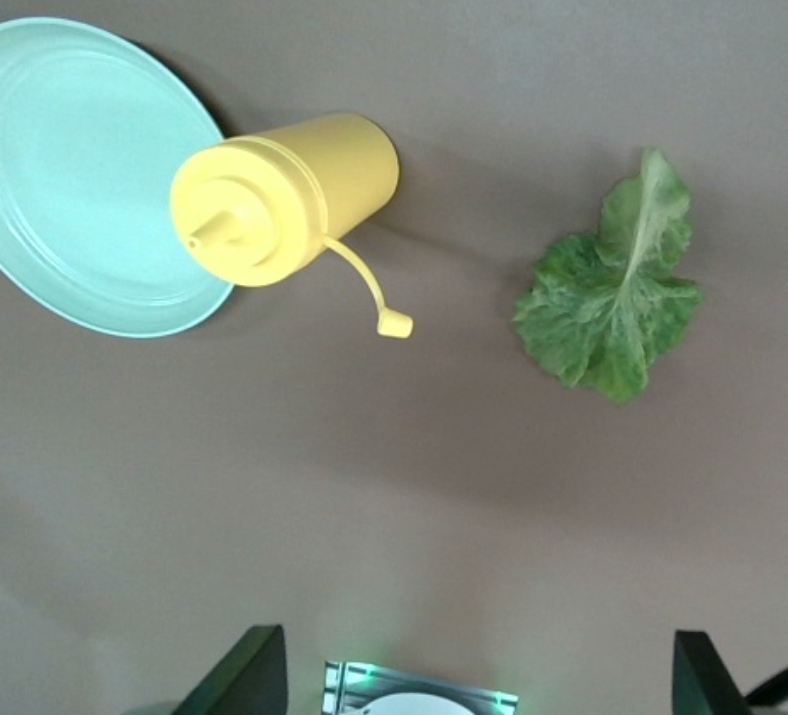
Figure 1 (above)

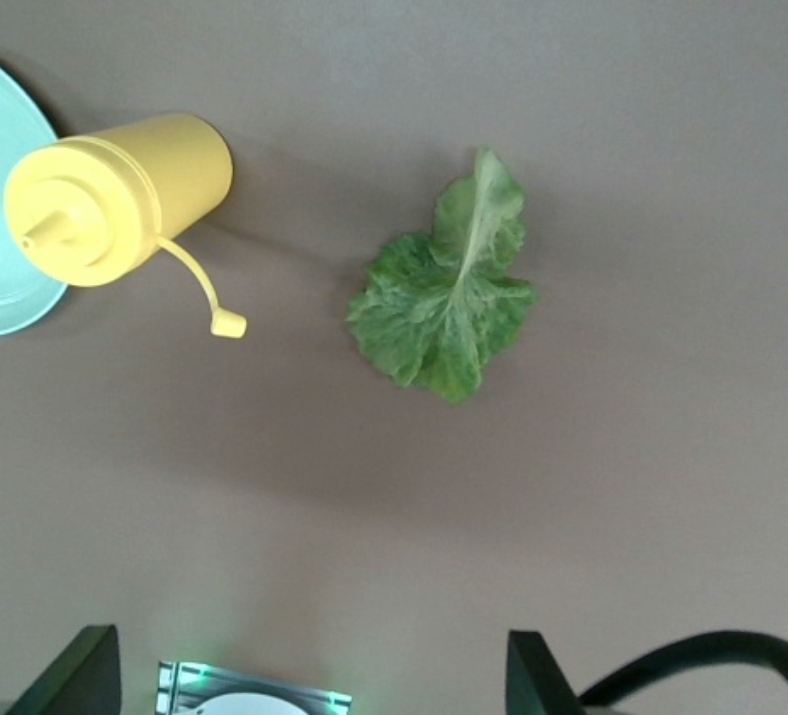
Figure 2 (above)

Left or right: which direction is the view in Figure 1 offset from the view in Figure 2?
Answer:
left
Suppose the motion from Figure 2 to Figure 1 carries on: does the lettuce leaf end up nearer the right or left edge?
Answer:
right
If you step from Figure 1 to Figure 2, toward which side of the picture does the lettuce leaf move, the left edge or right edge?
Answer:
left edge
